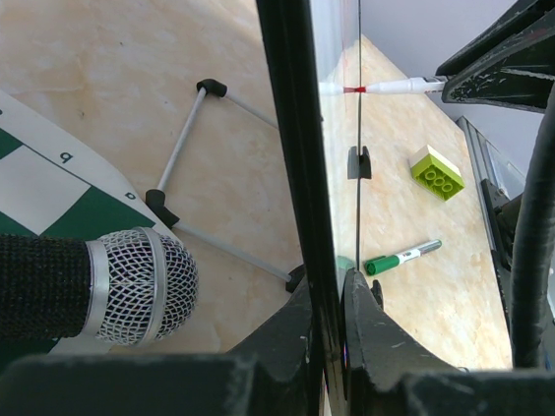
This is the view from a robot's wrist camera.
(1) If the arm jogs its gripper a bit to the left in the camera image, does that move it away from or toward the marker at (382, 264)?
Solution: away from
(2) Would the marker at (382, 264) survive a crop that discards the left half of the image?
Solution: yes
